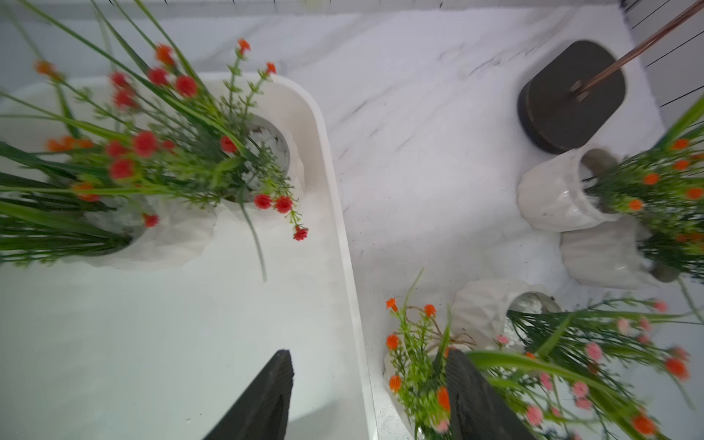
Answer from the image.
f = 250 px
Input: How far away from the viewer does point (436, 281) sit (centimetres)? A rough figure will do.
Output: 30cm
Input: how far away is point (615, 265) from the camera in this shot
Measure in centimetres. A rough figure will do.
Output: 28cm
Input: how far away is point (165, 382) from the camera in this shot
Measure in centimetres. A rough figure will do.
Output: 23cm
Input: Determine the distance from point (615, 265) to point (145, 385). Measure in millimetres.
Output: 498mm
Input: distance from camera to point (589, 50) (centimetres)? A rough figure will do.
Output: 38cm
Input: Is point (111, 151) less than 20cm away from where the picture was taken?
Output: yes
